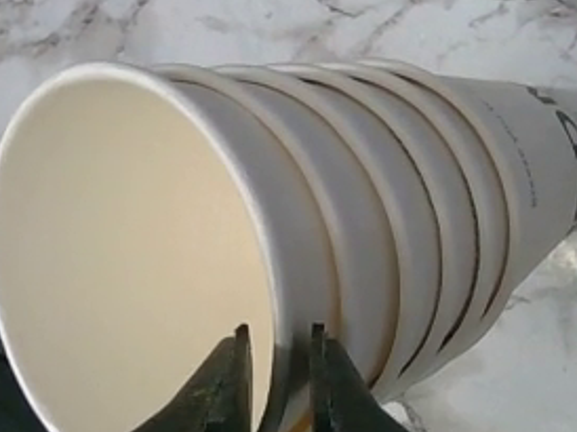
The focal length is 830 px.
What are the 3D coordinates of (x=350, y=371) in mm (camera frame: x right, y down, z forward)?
(9, 22, 119)

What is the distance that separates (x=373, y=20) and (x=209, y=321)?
17.8 cm

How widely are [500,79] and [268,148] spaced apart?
19.0 cm

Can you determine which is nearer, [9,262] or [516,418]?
[9,262]

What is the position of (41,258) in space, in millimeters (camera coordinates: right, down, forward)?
(-56, 10, 190)

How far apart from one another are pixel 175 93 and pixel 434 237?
6.3cm

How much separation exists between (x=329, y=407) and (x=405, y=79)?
0.124 meters

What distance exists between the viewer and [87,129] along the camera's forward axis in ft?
0.582

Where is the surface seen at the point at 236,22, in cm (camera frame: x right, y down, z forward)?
(-2.3, -8.8, 38.0)

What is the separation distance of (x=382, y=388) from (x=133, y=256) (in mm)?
70

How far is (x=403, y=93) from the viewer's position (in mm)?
198

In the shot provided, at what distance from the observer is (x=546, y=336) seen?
0.320m

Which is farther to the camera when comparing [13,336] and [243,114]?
[13,336]

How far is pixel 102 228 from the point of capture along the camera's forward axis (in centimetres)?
19.6

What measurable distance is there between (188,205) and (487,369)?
0.607 feet

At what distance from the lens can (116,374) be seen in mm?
196

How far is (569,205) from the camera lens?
0.898 ft

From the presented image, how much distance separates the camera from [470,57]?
317 mm

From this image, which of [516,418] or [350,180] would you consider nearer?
[350,180]

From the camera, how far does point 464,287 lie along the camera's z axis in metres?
0.186

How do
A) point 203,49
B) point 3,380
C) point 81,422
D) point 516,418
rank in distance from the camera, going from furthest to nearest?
point 3,380
point 203,49
point 516,418
point 81,422

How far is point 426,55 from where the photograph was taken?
1.076 feet

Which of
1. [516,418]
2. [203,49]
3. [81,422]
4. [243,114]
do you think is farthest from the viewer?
[203,49]
